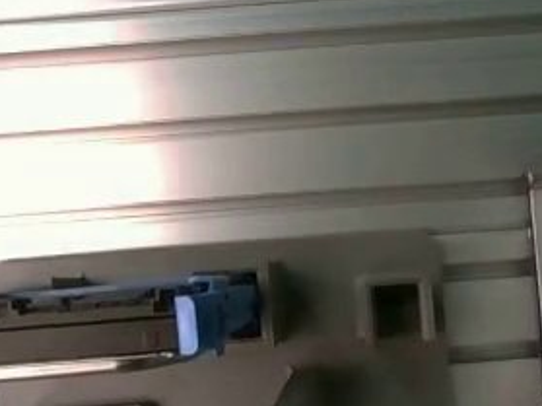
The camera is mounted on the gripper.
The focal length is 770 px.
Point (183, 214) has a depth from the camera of 383mm.
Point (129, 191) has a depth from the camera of 387mm.
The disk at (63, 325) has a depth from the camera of 226mm.
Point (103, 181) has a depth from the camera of 388mm.
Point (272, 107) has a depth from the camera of 382mm.
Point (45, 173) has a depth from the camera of 392mm.
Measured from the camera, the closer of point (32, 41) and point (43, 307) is point (43, 307).
